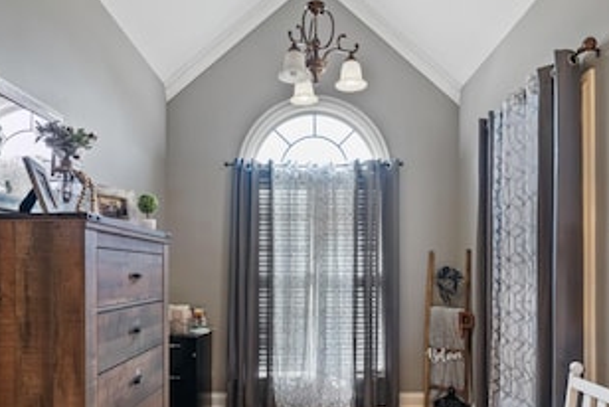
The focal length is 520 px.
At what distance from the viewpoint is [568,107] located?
2.50 metres

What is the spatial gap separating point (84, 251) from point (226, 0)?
9.96 feet

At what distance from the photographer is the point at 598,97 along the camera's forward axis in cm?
243

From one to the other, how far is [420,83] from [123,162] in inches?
103

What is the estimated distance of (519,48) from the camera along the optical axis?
3.40m

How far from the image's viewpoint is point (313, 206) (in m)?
4.45

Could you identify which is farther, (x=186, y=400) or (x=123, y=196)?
(x=186, y=400)

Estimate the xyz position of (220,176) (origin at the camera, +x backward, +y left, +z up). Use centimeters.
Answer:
(-465, 72, 20)

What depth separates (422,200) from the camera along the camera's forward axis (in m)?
4.57

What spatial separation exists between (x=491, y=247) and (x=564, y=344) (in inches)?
51.8

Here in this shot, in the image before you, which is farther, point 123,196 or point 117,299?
point 123,196

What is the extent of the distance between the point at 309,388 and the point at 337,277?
3.13 feet

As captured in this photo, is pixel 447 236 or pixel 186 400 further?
pixel 447 236

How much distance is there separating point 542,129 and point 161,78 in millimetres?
3107

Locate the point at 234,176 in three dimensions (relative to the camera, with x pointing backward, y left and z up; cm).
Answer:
(-456, 59, 20)

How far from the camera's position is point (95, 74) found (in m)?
3.21

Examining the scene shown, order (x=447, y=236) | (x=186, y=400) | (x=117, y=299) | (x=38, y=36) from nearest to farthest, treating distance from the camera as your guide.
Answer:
1. (x=117, y=299)
2. (x=38, y=36)
3. (x=186, y=400)
4. (x=447, y=236)

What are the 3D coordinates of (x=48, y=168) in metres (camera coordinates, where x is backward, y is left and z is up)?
(-2.51, 1.18, 0.14)

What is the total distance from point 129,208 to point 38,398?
4.05 feet

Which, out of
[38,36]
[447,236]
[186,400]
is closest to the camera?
[38,36]

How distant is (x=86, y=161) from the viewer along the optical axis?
3.06 m

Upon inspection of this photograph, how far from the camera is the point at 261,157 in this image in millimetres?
4753

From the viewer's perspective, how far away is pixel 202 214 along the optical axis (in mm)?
4611
